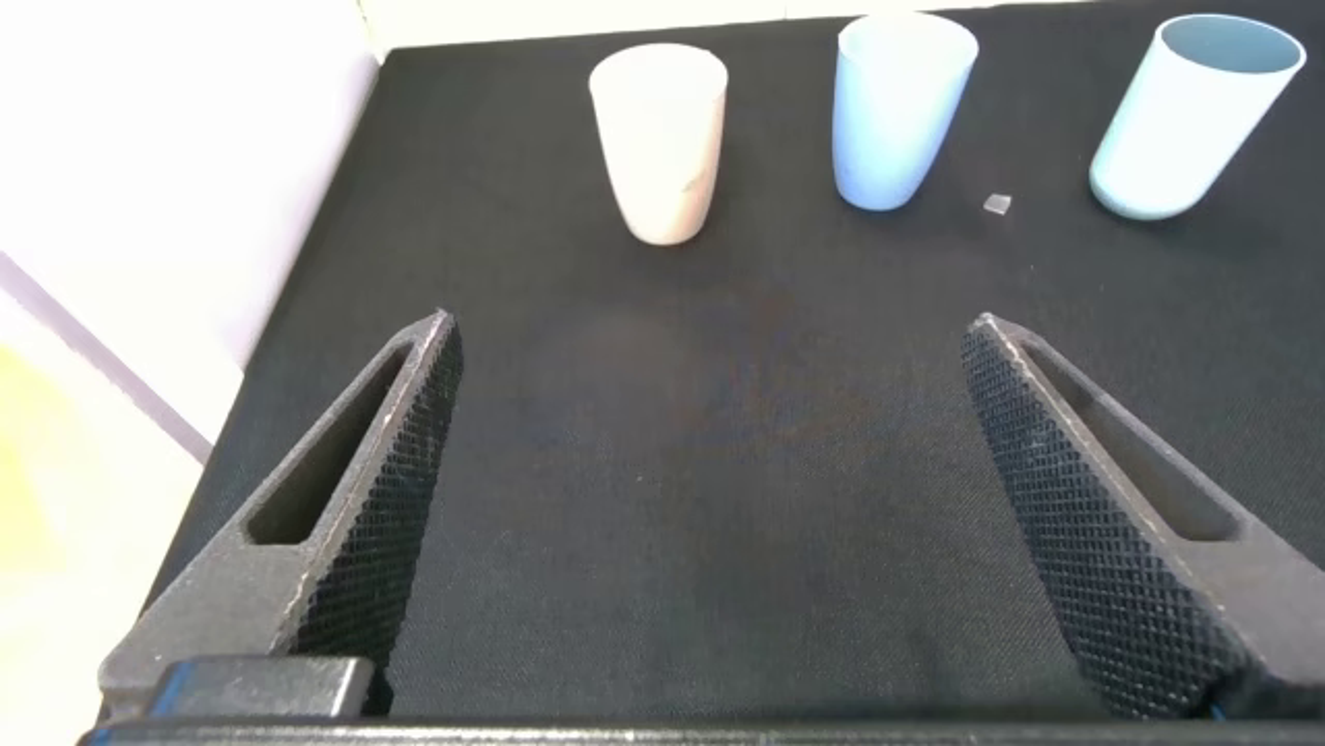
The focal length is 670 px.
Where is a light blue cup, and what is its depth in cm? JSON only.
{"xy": [907, 52], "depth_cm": 41.8}
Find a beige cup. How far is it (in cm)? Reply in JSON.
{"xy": [659, 81], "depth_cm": 41.2}
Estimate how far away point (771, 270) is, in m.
0.422
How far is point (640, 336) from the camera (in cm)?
39.3
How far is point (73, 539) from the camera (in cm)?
31.2
